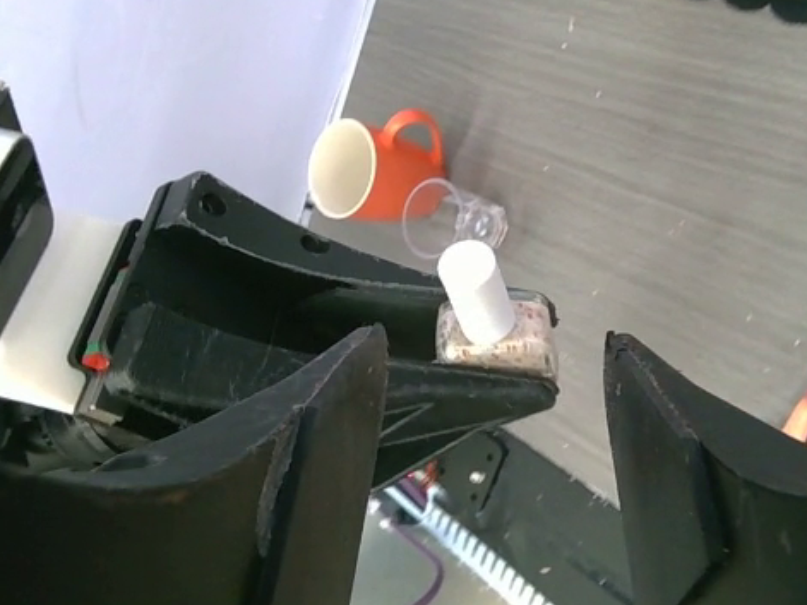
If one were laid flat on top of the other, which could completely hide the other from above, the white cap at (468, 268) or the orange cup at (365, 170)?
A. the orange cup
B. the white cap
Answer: A. the orange cup
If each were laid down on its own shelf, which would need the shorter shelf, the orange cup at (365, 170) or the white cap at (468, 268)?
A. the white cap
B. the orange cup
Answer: A. the white cap
